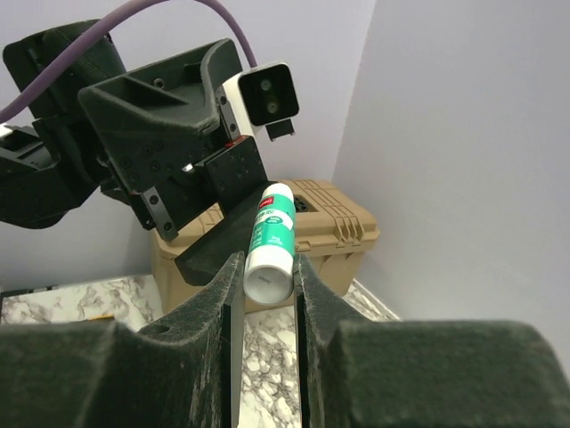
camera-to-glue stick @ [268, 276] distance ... 5 inches
